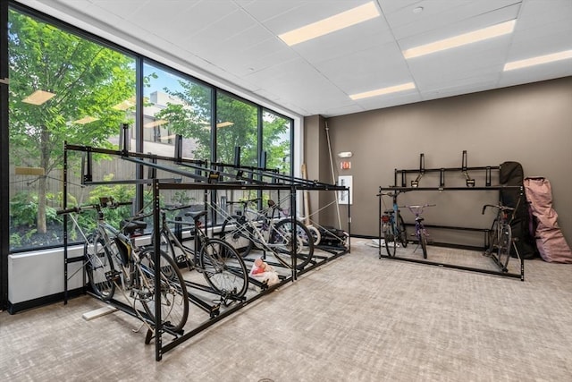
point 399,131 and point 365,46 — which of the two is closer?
point 365,46

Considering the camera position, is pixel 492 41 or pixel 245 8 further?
pixel 492 41

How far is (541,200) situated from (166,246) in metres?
5.75

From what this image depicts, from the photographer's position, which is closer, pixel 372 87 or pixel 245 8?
pixel 245 8

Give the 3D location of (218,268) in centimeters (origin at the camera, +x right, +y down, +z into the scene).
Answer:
(-70, 81, 274)

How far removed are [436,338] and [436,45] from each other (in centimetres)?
339

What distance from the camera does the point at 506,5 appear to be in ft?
8.62

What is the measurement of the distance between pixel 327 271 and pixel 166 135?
3.07 metres

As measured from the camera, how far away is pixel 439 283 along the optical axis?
128 inches

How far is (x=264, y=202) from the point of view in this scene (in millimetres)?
5582

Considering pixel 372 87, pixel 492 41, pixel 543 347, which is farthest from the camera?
pixel 372 87

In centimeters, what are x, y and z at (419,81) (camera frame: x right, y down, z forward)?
(229, -187, 453)

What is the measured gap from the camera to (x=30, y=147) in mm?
2707

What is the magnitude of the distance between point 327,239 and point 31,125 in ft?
14.6

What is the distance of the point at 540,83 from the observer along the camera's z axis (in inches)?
178

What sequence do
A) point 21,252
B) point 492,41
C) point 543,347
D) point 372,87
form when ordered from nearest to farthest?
1. point 543,347
2. point 21,252
3. point 492,41
4. point 372,87

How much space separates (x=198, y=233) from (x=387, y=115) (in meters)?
4.92

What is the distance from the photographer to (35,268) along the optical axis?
2553 millimetres

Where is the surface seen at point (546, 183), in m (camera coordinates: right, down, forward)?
(4.34, -0.12, 4.40)

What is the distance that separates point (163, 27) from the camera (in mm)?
3004

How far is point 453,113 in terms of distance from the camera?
5.22m

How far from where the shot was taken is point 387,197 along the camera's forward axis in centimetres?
587

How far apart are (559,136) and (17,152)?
742cm
